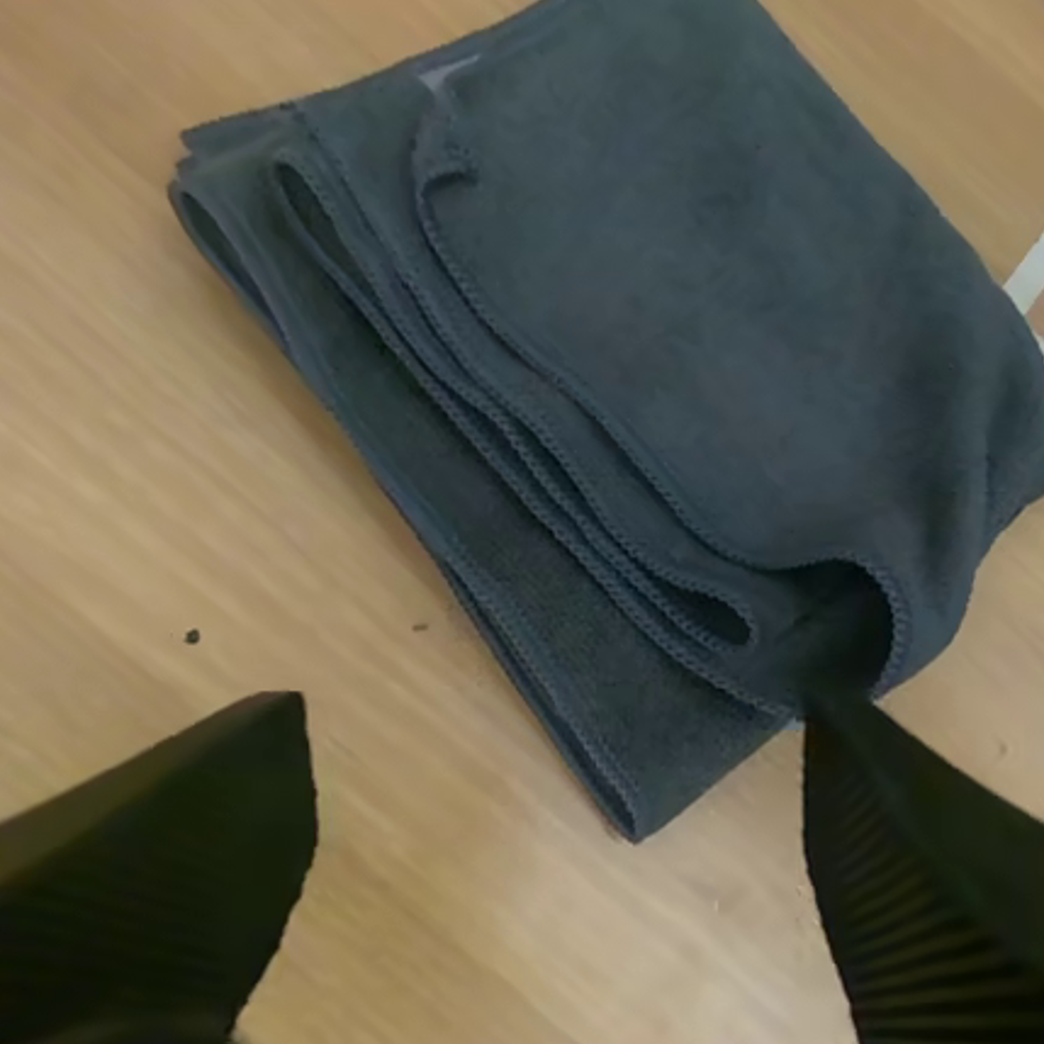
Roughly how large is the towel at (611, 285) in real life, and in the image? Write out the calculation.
Physical span ≈ 20.4 cm
Edges: (441, 48), (897, 682)
Apparent span = √((897 - 441)² + (682 - 48)²) = 781 px
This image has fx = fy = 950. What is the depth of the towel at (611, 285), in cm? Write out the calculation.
Distance = focal length × physical span / apparent span = 950 × 20.4 / 781 = 24.8 cm
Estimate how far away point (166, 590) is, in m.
0.20
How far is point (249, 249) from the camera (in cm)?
21.4
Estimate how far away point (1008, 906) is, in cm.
6.3
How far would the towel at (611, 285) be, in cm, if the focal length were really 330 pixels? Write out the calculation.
Distance = focal length × physical span / apparent span = 330 × 20.4 / 781 = 8.6 cm
